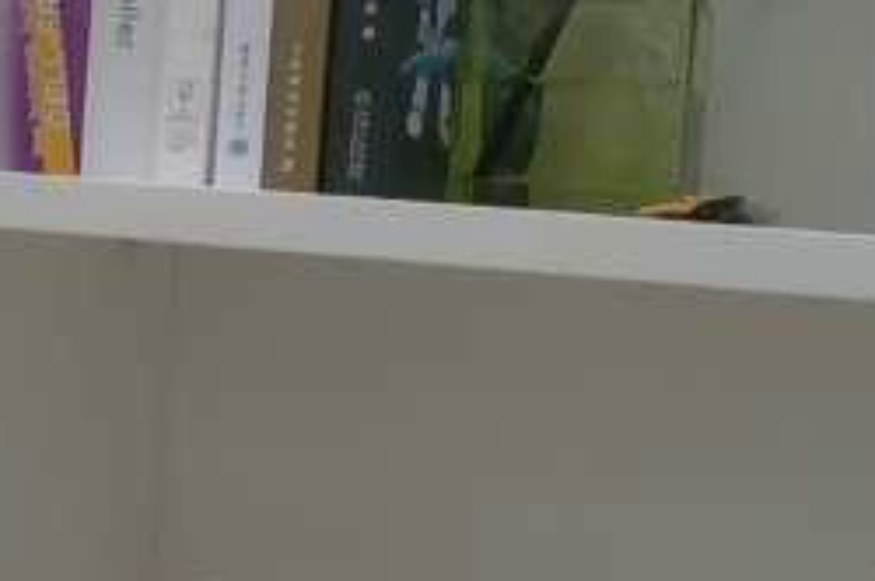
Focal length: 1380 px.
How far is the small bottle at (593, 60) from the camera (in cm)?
50.2
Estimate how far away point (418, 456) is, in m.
0.64
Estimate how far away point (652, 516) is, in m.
0.62
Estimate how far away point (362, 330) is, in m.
0.65
